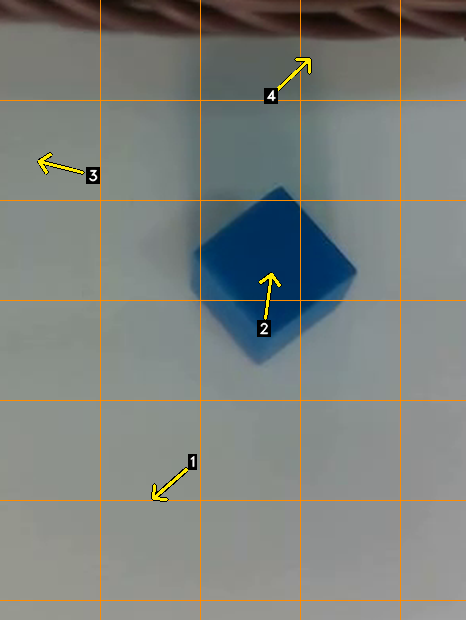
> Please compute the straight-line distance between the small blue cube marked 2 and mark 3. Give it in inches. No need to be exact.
3 inches.
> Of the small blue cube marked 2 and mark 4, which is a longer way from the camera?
Mark 4.
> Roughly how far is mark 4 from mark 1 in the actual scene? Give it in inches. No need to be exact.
5 inches.
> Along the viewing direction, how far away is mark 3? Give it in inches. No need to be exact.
11 inches.
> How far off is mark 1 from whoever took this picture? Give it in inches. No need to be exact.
10 inches.
